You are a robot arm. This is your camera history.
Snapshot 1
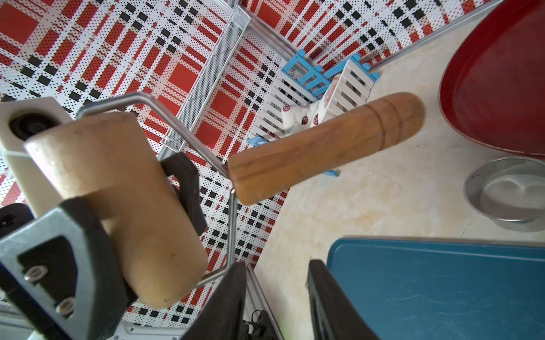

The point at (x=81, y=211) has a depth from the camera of 72 mm.
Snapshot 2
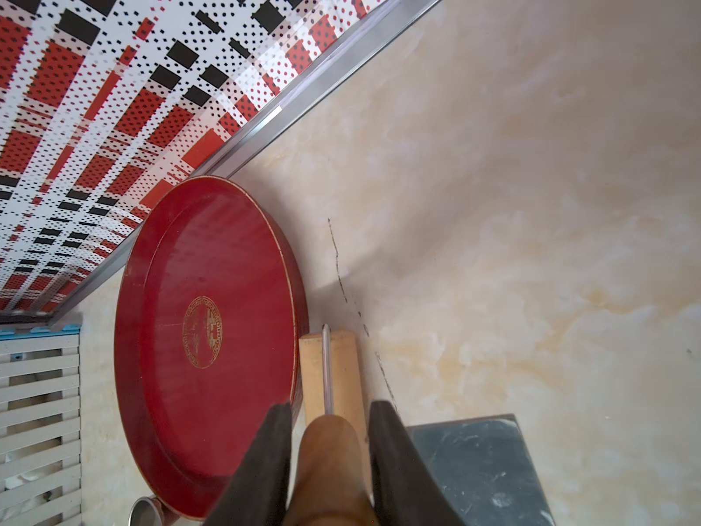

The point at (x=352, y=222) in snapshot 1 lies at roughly 405 mm from the camera.
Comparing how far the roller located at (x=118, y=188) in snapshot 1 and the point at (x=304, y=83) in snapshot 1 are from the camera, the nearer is the roller located at (x=118, y=188) in snapshot 1.
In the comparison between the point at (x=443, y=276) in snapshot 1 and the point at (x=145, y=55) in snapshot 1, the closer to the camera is the point at (x=443, y=276) in snapshot 1.
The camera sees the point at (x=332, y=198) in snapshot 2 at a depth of 245 mm.
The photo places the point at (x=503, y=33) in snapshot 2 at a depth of 193 mm.
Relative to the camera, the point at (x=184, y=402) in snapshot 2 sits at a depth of 315 mm.
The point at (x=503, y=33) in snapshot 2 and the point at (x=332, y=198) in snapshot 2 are 151 mm apart.
